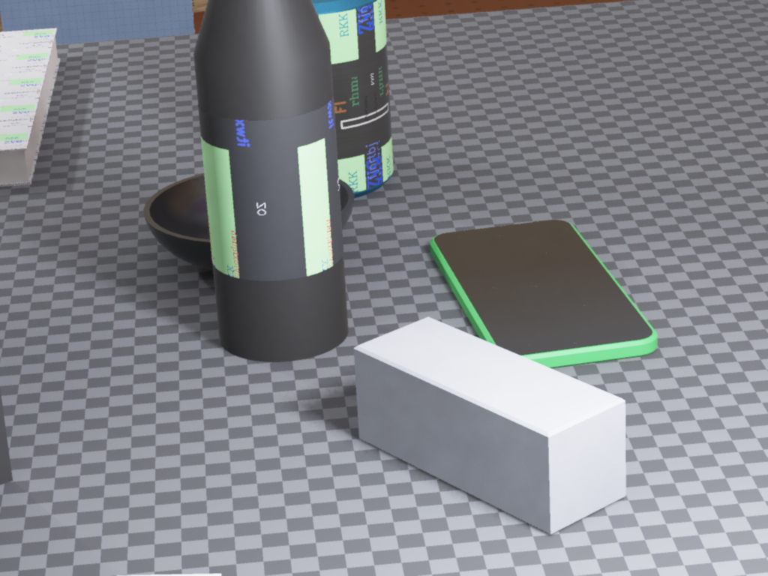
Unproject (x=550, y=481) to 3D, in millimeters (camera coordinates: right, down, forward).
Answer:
(62, 72, 788)

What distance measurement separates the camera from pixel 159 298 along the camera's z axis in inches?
40.31

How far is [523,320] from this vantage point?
958 millimetres

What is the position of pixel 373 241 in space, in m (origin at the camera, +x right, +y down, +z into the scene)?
(-0.006, -0.024, 1.076)

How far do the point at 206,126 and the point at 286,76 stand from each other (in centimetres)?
4.6

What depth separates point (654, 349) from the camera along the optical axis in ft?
3.076

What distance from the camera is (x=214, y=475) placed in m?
0.855

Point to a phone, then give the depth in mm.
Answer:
[542,294], 984 mm

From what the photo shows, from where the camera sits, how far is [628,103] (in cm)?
125.5

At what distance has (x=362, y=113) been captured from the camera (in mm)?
1115

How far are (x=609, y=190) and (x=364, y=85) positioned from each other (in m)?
0.142

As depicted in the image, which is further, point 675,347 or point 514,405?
point 675,347

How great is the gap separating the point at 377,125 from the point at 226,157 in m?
0.221

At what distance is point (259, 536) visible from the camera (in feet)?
2.650

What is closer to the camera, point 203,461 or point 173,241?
point 203,461

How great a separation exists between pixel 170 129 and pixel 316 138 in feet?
1.155

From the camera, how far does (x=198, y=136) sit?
1.240 meters
